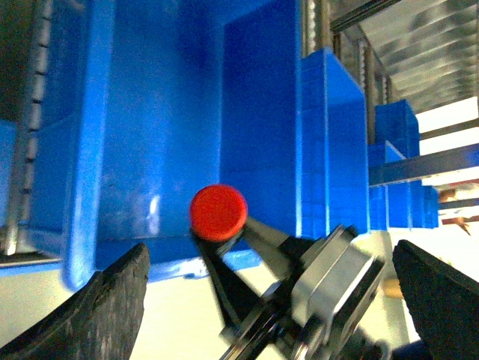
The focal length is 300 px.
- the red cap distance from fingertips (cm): 8.8
